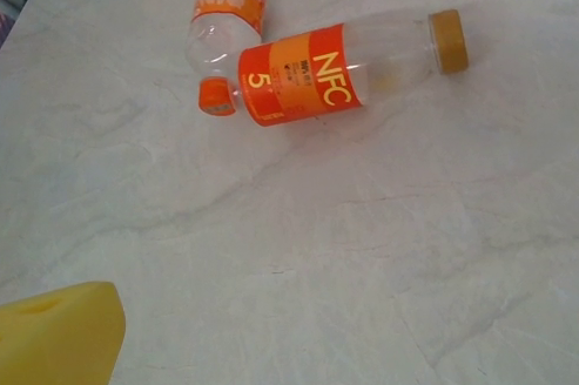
If you need the shorter item, which of the small bottle at <344, 66> or the brown cap at <446, 22> should you not choose?
the small bottle
Which way should the brown cap at <446, 22> slide to reach the farther side edge of the photo, right or left?
left
If a vertical line is drawn on the image halfway between the brown cap at <446, 22> and the small bottle at <344, 66>, is the brown cap at <446, 22> to its left or right?
right
If only a small saucer is free to put one down on, which would fit on it more easily, the small bottle at <344, 66> or the brown cap at <446, 22>?
the brown cap
